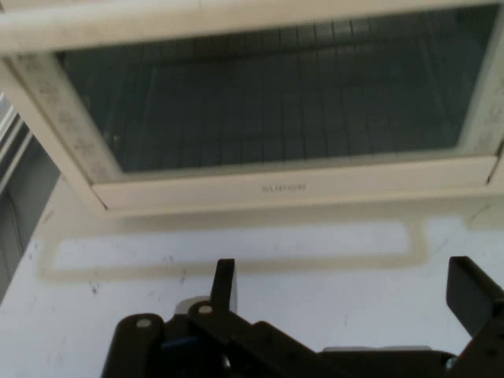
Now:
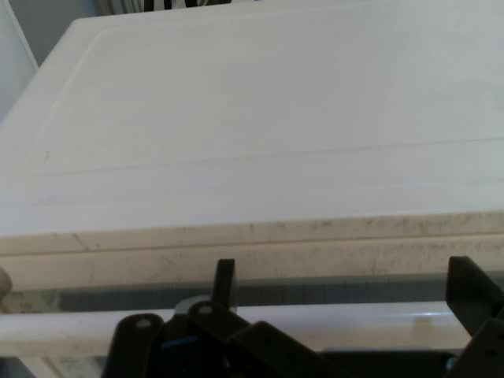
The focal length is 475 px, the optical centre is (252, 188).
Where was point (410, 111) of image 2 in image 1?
out of view
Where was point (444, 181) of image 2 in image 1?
out of view
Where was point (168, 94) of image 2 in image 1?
out of view
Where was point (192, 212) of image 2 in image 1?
out of view
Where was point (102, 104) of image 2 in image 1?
out of view
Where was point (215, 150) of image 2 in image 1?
out of view
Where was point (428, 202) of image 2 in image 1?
out of view
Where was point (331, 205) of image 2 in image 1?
out of view
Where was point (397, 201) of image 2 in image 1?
out of view
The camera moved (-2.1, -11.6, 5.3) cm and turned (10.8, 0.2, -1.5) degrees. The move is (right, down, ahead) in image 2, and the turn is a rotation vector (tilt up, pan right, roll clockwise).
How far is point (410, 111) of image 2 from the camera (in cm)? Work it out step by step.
Match in image 1: out of view, so can't triangulate
Depth ≈ 31.0 cm
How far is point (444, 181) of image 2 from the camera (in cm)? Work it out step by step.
Match in image 1: out of view, so can't triangulate
Depth ≈ 25.8 cm
